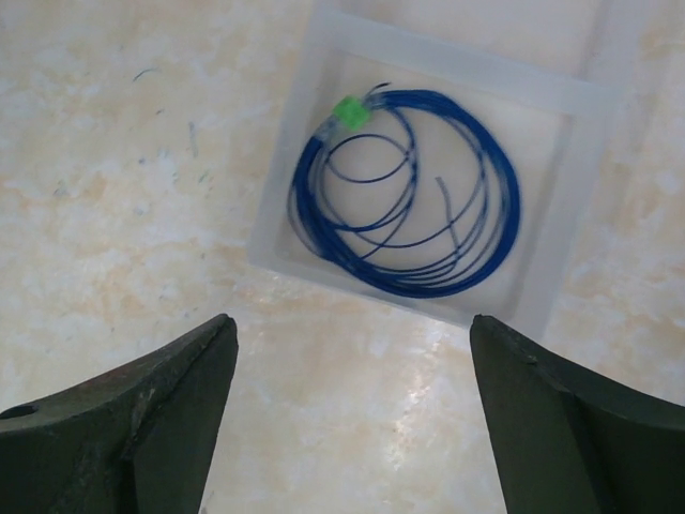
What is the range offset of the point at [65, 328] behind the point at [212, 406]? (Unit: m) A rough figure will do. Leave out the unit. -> 0.21
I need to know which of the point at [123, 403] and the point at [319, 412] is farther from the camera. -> point at [319, 412]
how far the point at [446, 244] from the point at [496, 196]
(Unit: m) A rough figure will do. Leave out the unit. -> 0.04
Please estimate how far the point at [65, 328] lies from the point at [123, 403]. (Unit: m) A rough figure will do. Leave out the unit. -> 0.30
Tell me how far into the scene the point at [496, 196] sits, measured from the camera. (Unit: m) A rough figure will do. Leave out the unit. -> 0.30
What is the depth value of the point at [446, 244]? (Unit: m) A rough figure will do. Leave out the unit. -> 0.30
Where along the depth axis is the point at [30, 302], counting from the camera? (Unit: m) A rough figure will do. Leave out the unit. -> 0.34
